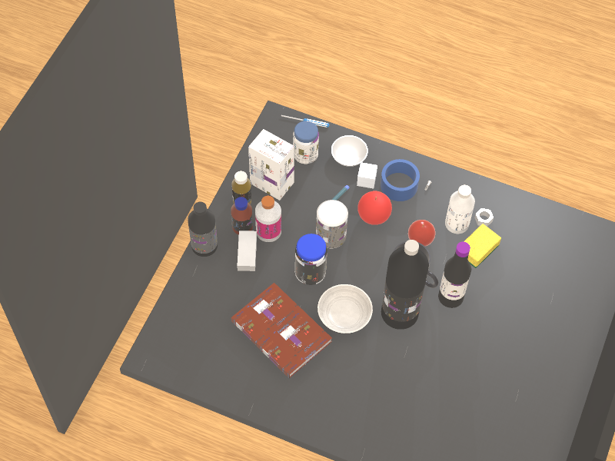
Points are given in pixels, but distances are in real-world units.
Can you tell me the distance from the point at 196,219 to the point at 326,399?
0.505 metres

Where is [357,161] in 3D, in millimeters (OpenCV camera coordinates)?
(124, -173, 2991)

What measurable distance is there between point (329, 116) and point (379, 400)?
141.5 cm

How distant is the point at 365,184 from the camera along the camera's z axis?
2.949m

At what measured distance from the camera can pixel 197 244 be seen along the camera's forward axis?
2805mm

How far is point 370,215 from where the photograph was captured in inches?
112.17

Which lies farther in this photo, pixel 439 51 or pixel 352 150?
pixel 439 51

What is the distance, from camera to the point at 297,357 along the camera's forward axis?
2.698 metres

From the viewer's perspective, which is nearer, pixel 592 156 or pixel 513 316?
pixel 513 316

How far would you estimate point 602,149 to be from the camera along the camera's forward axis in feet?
12.510

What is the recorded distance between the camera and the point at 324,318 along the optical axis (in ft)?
9.029

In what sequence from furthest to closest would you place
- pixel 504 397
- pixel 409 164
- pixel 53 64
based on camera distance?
pixel 409 164 > pixel 504 397 > pixel 53 64

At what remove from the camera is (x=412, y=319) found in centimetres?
273.1

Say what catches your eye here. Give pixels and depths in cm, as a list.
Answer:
- bottle [202, 230]: 274.7 cm
- bowl [349, 150]: 300.9 cm

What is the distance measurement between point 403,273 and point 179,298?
563mm

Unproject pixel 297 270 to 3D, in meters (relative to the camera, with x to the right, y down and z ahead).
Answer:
(-0.024, 0.092, 2.784)

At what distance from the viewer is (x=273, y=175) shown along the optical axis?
9.372 feet

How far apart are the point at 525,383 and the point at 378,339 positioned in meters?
0.346
